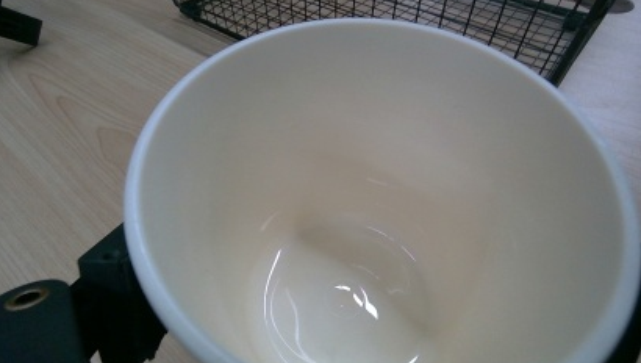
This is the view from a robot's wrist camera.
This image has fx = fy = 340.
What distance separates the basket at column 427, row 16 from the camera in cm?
That's 30.6 cm.

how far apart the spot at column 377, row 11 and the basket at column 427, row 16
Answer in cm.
About 4.6 cm.

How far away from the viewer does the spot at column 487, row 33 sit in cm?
It's 28.6 cm away.

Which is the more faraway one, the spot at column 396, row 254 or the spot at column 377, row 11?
The spot at column 377, row 11 is further.

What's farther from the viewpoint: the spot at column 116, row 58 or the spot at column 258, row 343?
My answer is the spot at column 116, row 58.

